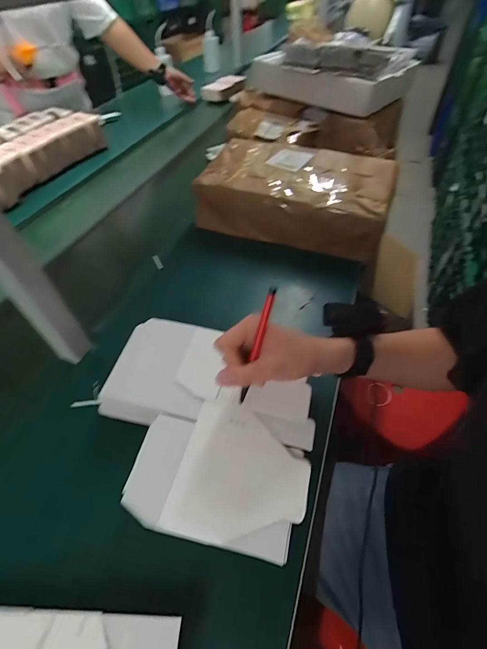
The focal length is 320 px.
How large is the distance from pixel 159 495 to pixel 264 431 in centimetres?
13.6

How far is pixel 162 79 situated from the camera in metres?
1.338

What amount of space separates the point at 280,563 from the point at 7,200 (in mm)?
1042

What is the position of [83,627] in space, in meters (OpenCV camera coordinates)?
(-0.146, 0.276, 0.289)

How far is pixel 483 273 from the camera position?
3.488ft

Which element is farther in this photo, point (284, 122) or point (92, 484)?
point (284, 122)

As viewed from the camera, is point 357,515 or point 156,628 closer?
point 156,628

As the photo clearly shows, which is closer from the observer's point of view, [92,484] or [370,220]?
[92,484]

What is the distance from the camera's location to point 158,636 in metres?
0.281

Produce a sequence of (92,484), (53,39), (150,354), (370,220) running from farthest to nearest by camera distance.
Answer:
(53,39) > (370,220) > (92,484) > (150,354)

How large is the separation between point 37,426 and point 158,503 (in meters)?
0.305

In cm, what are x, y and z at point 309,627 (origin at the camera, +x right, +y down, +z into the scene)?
(13.3, 60.7, 63.4)

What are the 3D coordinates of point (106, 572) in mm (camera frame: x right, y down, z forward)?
(-193, 350, 447)

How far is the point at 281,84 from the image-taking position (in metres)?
0.868

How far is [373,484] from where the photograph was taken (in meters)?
0.499

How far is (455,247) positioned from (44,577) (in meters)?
1.690

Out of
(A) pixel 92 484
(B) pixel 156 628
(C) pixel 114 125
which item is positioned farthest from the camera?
(C) pixel 114 125

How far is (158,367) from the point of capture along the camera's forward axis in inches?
17.16

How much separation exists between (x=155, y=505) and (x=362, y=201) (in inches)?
23.69

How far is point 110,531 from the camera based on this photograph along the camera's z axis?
0.486m

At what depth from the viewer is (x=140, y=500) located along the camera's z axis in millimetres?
347

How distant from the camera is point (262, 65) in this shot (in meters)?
0.886

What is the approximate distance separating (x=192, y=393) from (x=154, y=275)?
39.5 centimetres
